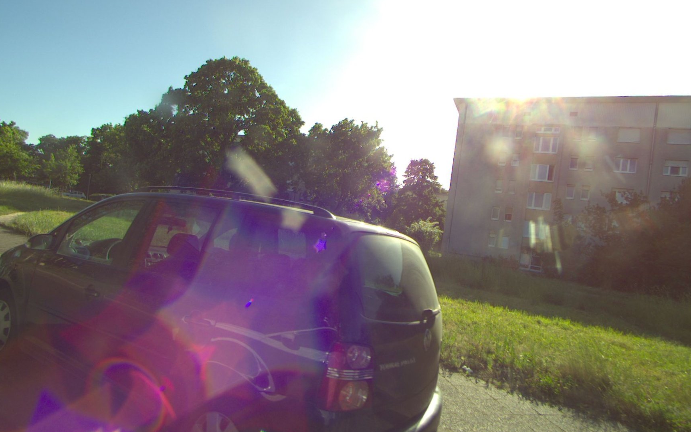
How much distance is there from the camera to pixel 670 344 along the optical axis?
7412mm

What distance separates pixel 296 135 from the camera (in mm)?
45126

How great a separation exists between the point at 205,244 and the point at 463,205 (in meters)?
41.0

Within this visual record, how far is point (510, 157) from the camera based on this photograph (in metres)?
39.8

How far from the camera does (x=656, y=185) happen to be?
34.9 m

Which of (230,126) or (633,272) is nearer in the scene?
(633,272)

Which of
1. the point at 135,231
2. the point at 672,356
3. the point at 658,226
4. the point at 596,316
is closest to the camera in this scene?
the point at 135,231

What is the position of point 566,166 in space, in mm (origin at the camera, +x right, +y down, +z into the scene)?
(20879, -4447, 37814)

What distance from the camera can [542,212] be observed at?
3824 cm

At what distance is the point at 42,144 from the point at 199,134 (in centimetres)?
5952

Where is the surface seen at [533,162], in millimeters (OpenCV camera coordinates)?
(18315, -5020, 39002)

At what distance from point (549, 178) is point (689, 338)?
38218 mm

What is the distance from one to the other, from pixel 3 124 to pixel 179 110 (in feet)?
118

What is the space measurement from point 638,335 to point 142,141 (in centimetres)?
3766

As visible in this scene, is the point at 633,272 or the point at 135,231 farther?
the point at 633,272

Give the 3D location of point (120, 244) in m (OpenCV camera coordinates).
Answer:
(-1.50, 0.18, 2.61)

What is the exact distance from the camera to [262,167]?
120 feet

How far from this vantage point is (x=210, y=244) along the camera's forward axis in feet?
7.78

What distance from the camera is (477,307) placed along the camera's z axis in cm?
865

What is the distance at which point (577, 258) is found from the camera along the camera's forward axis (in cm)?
2685

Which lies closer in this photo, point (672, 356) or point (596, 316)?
point (672, 356)

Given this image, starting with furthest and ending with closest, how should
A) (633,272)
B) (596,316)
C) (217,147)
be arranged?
(217,147) > (633,272) > (596,316)

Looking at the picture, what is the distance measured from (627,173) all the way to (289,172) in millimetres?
30946
